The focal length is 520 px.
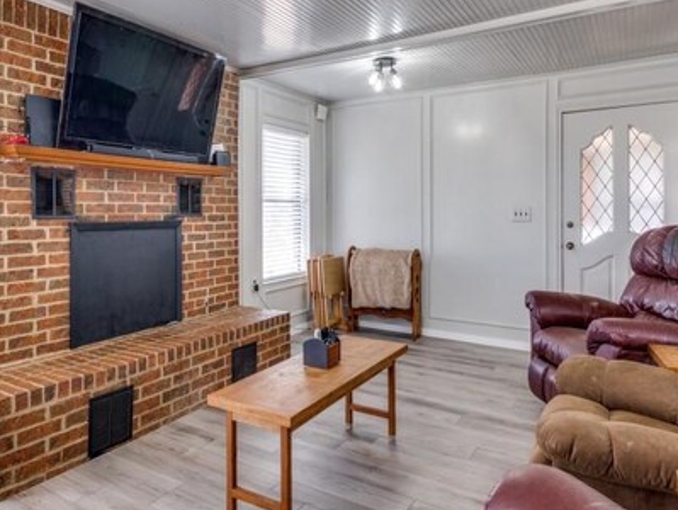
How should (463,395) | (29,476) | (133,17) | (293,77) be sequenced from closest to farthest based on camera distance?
(29,476) → (133,17) → (463,395) → (293,77)

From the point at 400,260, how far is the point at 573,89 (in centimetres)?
200

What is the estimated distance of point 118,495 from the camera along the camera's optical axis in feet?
7.39

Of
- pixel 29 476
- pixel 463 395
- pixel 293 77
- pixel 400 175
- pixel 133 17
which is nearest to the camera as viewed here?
pixel 29 476

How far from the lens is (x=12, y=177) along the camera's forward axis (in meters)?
2.54

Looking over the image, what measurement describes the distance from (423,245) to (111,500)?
3.51 metres

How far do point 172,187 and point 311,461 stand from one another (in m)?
2.01

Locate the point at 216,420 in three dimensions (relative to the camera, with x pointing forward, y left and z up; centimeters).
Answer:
(306, 71, -94)

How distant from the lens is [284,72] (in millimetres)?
3982

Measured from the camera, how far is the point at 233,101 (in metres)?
4.08

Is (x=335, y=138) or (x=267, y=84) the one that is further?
(x=335, y=138)

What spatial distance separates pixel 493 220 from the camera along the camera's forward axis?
470 centimetres

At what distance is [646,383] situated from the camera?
2.03m

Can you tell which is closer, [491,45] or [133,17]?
[133,17]

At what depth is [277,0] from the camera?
2722mm

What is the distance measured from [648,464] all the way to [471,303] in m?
3.39

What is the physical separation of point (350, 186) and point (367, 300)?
4.02ft

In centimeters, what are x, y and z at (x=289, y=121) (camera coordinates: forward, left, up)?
(479, 47, 126)

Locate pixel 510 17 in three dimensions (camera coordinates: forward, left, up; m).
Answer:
(3.06, -1.00, 1.40)

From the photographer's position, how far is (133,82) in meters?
2.82

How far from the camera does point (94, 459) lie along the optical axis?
8.38 ft

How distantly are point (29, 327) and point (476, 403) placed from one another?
103 inches

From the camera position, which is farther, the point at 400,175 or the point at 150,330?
the point at 400,175
